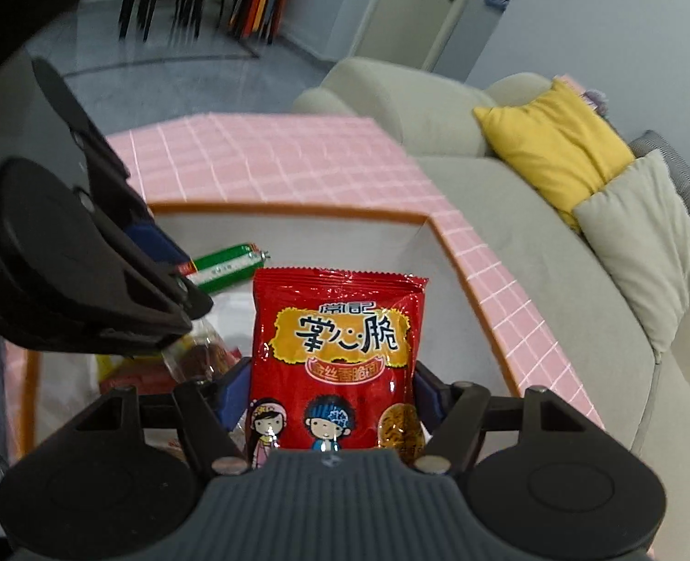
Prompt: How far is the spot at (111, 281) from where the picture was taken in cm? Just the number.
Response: 7.0

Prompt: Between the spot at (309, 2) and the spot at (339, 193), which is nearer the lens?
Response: spot at (339, 193)

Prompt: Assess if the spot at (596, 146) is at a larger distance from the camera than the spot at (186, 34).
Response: No.

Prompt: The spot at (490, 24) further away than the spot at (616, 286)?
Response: Yes.

